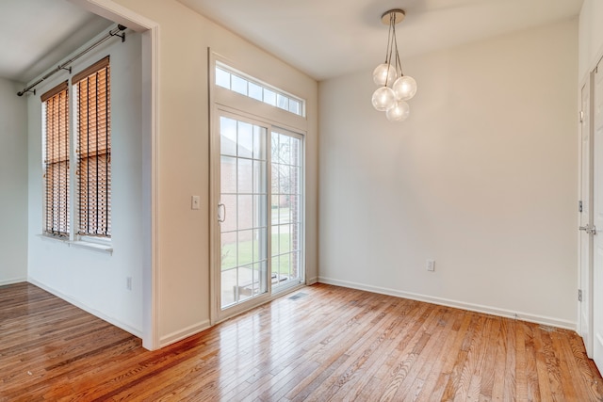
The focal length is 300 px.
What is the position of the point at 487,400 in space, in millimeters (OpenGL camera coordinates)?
(1109, -1190, -1814)

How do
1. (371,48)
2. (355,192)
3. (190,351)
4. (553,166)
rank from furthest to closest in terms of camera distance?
(355,192), (371,48), (553,166), (190,351)

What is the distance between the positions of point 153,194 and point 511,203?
3.32 meters

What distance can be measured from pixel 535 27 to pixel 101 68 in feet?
13.9

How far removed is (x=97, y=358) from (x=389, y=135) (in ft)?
11.8

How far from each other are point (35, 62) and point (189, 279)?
3503 millimetres

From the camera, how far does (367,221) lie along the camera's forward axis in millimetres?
3914

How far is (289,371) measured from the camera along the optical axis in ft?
6.93

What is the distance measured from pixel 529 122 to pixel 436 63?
1151mm

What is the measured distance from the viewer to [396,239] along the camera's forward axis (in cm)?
371

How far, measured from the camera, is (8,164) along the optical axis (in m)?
4.29

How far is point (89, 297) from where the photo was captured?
3.24 m

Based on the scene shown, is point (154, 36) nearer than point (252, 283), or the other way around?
point (154, 36)

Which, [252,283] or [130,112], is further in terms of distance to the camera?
[252,283]

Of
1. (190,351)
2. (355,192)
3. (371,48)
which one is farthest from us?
(355,192)

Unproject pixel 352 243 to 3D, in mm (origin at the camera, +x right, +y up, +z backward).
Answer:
(684, -565, -4055)

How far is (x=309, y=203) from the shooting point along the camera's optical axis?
421cm

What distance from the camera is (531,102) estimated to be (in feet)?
9.66

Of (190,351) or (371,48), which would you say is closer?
(190,351)

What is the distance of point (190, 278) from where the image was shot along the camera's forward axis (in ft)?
8.79

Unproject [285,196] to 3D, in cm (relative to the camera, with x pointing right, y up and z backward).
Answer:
(-20, 6, -394)

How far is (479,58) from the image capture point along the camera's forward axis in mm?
3189

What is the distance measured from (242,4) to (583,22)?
9.42ft
